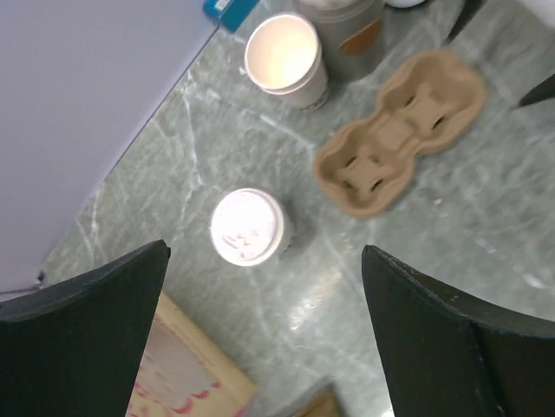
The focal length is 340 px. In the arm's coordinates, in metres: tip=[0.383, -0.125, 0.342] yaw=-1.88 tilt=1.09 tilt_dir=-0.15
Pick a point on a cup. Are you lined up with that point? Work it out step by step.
Cup: pixel (284, 64)
Going straight down, the gripper lands at: (347, 267)
Offset right in the picture: about -0.051 m
Offset up in the picture: about 0.227 m
Picture right, in the arm's axes = (cos(yaw), sin(yaw)) = (cos(-1.88), sin(-1.88)) = (-0.304, -0.953)
Picture up, in the arm's axes = (-sin(yaw), cos(yaw)) = (0.953, -0.304)
Move = offset right * picture right + offset up * picture up = -0.051 * (-0.304, -0.953) + 0.227 * (0.953, -0.304) = (0.232, -0.020) m
New position = tip + move = (0.383, -0.125) + (0.232, -0.020) = (0.615, -0.145) m
Distance to move = sqrt(0.232^2 + (-0.020)^2) = 0.233 m
Lined up (within 0.02 m)? 0.233 >= 0.02, so no
